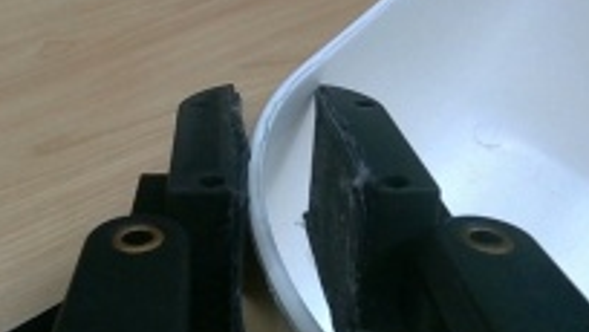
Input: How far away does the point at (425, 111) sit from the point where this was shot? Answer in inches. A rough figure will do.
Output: ~9in
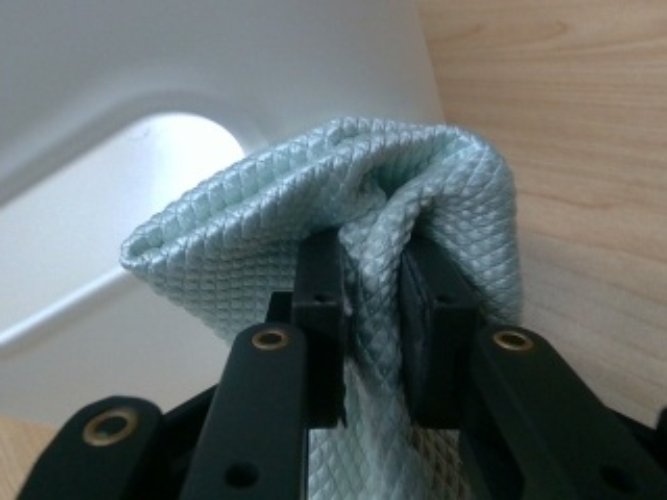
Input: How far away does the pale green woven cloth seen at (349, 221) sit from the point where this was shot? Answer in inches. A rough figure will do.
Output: ~4in
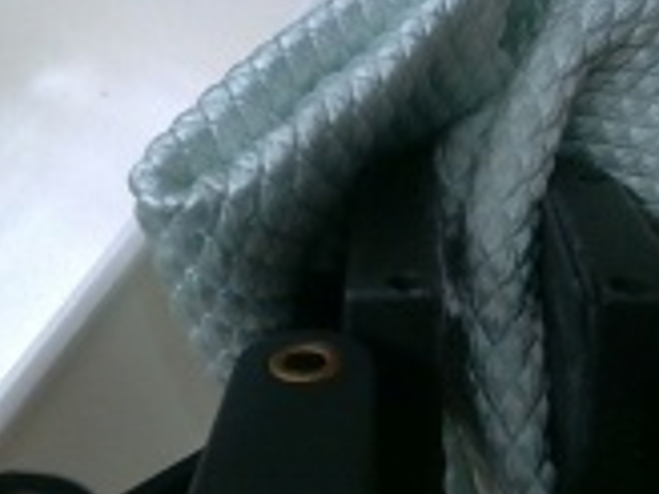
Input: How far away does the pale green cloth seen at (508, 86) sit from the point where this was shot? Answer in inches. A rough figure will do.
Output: ~4in
